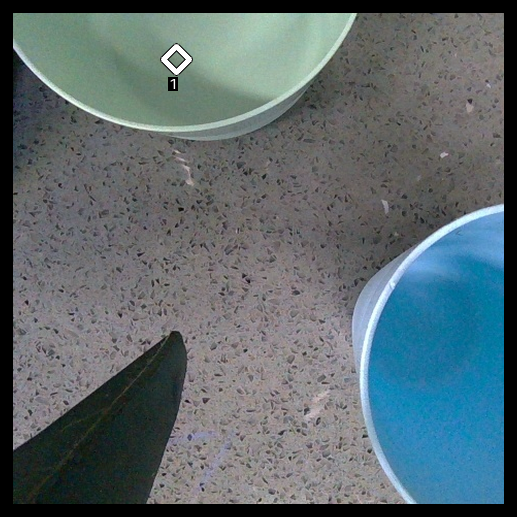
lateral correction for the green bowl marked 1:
left
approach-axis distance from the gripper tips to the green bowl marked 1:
11 centimetres
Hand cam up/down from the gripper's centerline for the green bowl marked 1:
up
